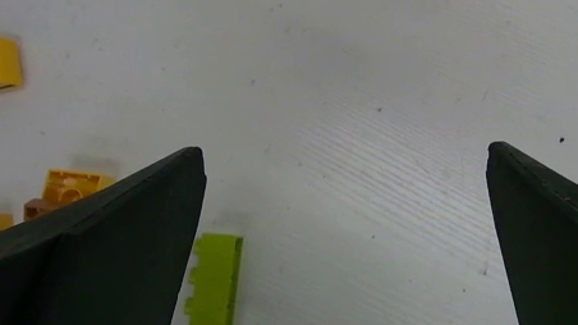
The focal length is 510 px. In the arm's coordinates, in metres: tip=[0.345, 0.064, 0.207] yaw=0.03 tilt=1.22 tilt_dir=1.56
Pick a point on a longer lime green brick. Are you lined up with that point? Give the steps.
Longer lime green brick: pixel (211, 305)
Where the gripper would land, going straight down: (328, 219)
Offset right in the picture ≈ -0.064 m
Offset up in the picture ≈ -0.048 m
Picture right, in the arm's axes = (cos(yaw), sin(yaw)) = (cos(0.03), sin(0.03)) = (1.000, 0.030)
Picture up, in the arm's axes = (-sin(yaw), cos(yaw)) = (-0.030, 1.000)
Move = offset right · picture right + offset up · picture up = -0.064 · (1.000, 0.030) + (-0.048) · (-0.030, 1.000) = (-0.063, -0.050) m
Goal = tip + move = (0.345, 0.064) + (-0.063, -0.050) = (0.282, 0.014) m
Distance to move = √((-0.063)² + (-0.050)²) = 0.080 m
Lined up (within 0.02 m)? 0.080 ≥ 0.02, so no
